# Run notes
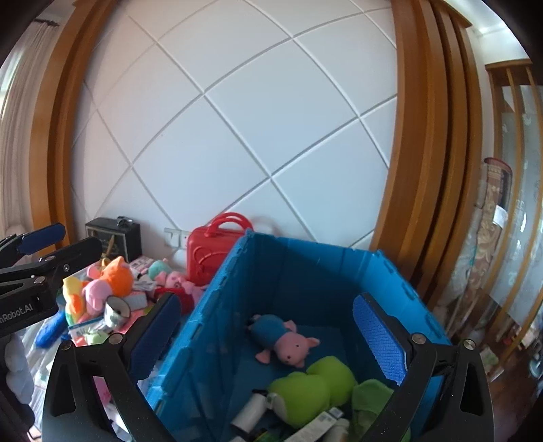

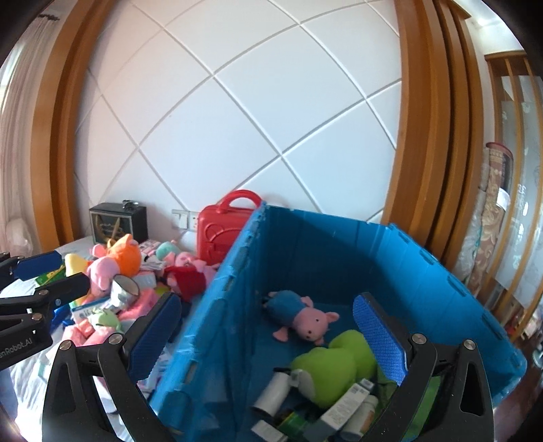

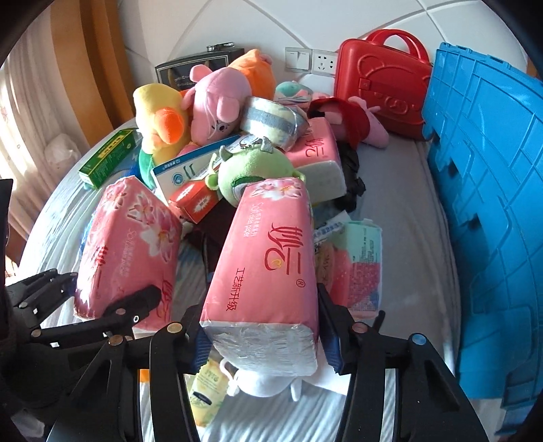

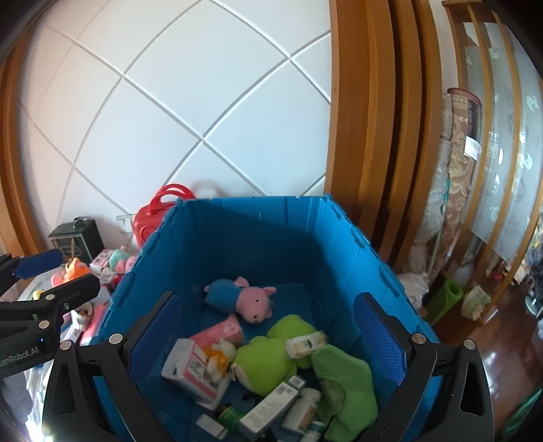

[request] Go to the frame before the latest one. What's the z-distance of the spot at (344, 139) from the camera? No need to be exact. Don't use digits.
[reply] thirty-three centimetres
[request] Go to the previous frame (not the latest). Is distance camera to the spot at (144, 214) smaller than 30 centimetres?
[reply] yes
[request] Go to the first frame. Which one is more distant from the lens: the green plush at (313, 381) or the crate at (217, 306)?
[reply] the green plush
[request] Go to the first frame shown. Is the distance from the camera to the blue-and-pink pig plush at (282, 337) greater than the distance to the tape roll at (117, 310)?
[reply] yes
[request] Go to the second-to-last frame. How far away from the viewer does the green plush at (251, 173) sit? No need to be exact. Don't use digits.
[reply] fifteen centimetres
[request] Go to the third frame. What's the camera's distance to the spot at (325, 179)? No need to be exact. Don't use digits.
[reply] nineteen centimetres
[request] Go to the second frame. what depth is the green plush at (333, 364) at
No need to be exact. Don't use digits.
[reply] thirty-two centimetres
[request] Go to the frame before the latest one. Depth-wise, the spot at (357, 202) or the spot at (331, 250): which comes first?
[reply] the spot at (331, 250)
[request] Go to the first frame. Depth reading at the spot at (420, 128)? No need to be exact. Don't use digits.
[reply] fifty-three centimetres
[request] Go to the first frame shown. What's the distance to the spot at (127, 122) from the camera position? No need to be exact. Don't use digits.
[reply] sixty-five centimetres
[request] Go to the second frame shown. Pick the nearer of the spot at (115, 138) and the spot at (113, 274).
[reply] the spot at (113, 274)
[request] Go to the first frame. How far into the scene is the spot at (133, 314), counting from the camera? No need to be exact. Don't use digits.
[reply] forty-two centimetres
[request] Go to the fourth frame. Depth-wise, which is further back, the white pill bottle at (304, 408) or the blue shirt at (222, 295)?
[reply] the blue shirt
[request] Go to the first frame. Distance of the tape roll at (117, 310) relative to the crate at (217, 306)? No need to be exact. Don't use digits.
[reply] thirty-two centimetres
